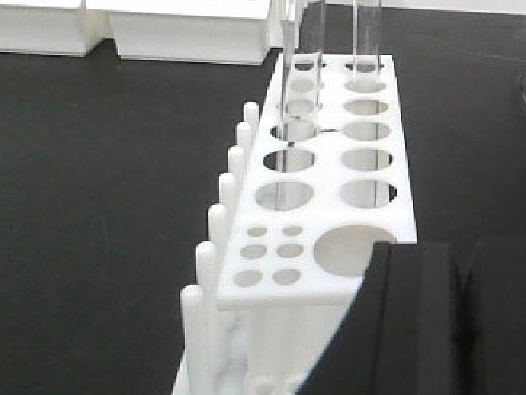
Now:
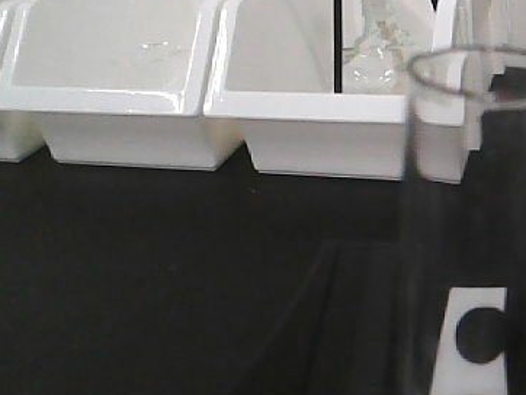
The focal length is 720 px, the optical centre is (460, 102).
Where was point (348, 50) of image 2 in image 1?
out of view
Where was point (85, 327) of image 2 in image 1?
[17, 130]
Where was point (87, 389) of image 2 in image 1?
[35, 155]
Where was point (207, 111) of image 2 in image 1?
[88, 4]
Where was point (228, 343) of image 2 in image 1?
[127, 135]
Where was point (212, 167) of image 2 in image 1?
[82, 54]
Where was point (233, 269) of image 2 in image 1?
[118, 104]
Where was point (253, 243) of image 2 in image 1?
[129, 92]
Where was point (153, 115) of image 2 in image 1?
[42, 7]
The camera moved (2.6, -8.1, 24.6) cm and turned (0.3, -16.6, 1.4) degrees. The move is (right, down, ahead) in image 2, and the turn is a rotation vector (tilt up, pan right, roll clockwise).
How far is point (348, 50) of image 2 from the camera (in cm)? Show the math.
In image 1: out of view, so can't triangulate
Depth ≈ 50.0 cm
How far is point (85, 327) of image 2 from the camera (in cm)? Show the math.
In image 1: (17, 130)
Lens distortion: too large to triangulate
Depth ≈ 35.5 cm
